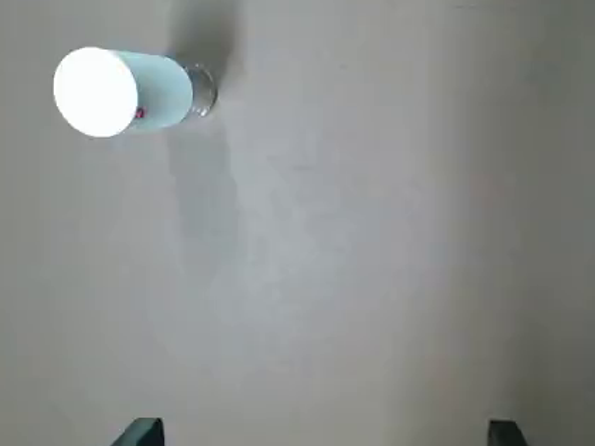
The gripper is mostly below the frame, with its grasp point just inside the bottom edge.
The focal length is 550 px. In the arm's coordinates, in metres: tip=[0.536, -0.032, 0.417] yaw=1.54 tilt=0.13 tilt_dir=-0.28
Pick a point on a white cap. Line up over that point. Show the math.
White cap: pixel (97, 94)
Where the gripper would land: (371, 196)
Gap right in the image ≈ -0.183 m
Gap up in the image ≈ 0.099 m
Image right, in the arm's axes = (cos(yaw), sin(yaw)) = (cos(1.54), sin(1.54)) = (0.031, 1.000)
Image up, in the arm's axes = (-sin(yaw), cos(yaw)) = (-1.000, 0.031)
Move = gap right × image right + gap up × image up = -0.183 × (0.031, 1.000) + 0.099 × (-1.000, 0.031) = (-0.105, -0.180) m
Goal = tip + move = (0.536, -0.032) + (-0.105, -0.180) = (0.431, -0.212) m
Distance to move = √((-0.105)² + (-0.180)²) = 0.208 m
Lined up already (within 0.02 m)? 0.208 ≥ 0.02, so no
